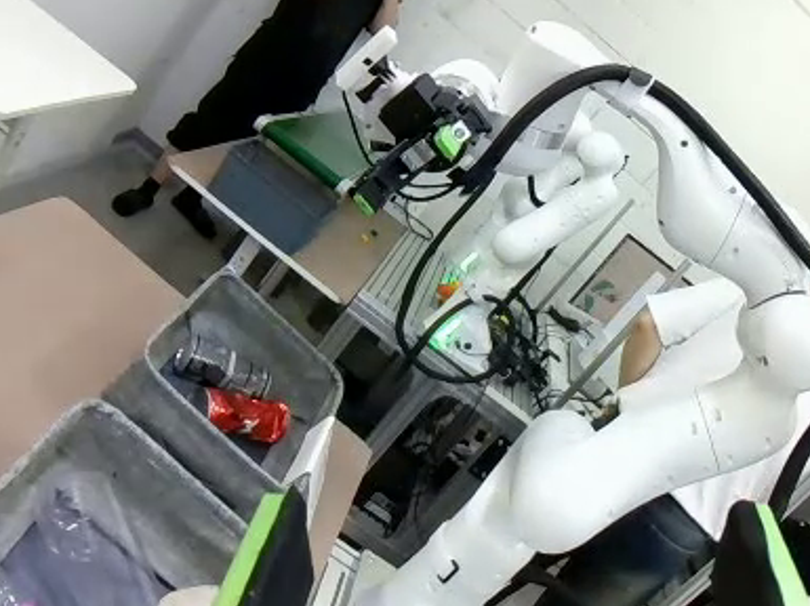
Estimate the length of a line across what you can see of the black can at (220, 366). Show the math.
Actual size ≈ 12.6 cm
Edges: (180, 350), (270, 386)
Size in pixels = √((270 - 180)² + (386 - 350)²) = 97 px
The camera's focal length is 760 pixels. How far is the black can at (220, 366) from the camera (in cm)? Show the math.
Depth = focal length · actual size / size in pixels = 760 · 12.6 / 97 = 98.7 cm
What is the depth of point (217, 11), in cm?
326.7
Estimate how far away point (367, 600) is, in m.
0.99
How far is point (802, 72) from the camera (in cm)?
332.9
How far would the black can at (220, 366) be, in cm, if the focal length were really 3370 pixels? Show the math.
Depth = focal length · actual size / size in pixels = 3370 · 12.6 / 97 = 437.8 cm
